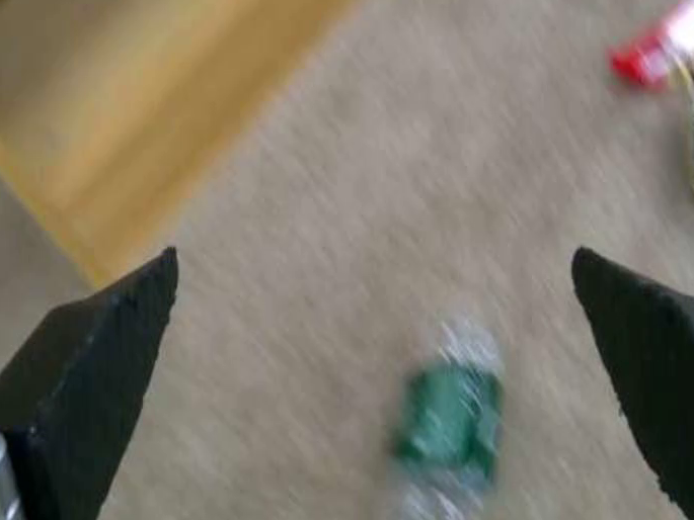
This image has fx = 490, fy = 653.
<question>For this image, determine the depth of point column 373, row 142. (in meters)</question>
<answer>The depth is 0.494 meters.</answer>
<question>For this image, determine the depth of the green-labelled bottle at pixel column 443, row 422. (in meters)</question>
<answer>The depth is 0.328 meters.</answer>
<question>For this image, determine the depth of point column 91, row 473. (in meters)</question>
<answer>The depth is 0.084 meters.</answer>
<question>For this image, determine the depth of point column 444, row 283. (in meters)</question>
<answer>The depth is 0.400 meters.</answer>
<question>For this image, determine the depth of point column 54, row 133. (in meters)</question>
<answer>The depth is 0.469 meters.</answer>
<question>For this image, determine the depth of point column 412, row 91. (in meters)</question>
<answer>The depth is 0.513 meters.</answer>
